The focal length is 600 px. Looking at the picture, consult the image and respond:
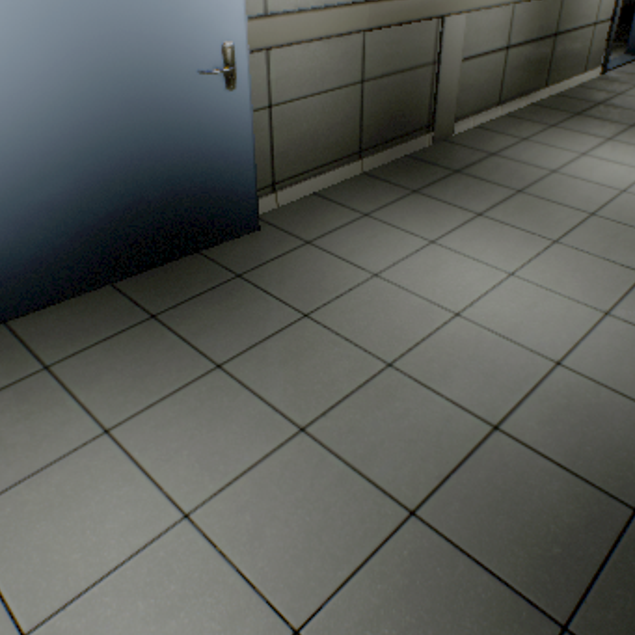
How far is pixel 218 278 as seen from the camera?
3066 millimetres

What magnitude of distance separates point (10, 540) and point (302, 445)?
0.94m

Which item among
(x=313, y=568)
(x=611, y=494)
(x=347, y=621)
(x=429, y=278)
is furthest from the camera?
(x=429, y=278)

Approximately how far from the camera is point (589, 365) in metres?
2.49

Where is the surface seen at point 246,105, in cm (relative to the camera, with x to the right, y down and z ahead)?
(-36, -110, 298)

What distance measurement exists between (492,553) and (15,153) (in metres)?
2.29

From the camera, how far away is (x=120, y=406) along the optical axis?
2.33m

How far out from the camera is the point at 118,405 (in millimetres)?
2340

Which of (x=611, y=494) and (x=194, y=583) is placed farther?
(x=611, y=494)

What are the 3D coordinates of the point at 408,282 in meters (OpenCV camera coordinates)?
(0.47, -0.19, 3.02)

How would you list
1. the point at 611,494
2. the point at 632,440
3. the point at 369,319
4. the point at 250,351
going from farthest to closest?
the point at 369,319 → the point at 250,351 → the point at 632,440 → the point at 611,494

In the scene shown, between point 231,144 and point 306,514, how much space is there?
1913mm

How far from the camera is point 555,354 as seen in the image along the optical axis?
8.37ft

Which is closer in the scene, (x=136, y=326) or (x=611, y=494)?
(x=611, y=494)

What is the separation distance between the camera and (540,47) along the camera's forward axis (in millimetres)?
5360

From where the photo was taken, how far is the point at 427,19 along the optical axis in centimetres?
396

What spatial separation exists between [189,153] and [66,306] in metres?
0.94

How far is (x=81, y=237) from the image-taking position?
275cm

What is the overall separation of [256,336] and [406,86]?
2.50 meters

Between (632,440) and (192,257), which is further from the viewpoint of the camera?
(192,257)

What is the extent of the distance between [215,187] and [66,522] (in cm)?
177

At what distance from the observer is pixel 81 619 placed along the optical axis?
170cm

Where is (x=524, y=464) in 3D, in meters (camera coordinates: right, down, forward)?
(0.71, 0.49, 2.09)
